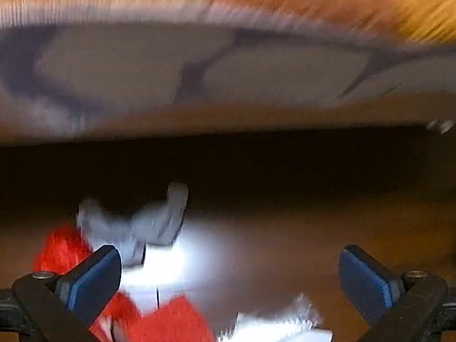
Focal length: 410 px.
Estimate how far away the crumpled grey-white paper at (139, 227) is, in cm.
48.6
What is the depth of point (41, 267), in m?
0.43
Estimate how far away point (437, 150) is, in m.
0.60
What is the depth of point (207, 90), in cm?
27.1
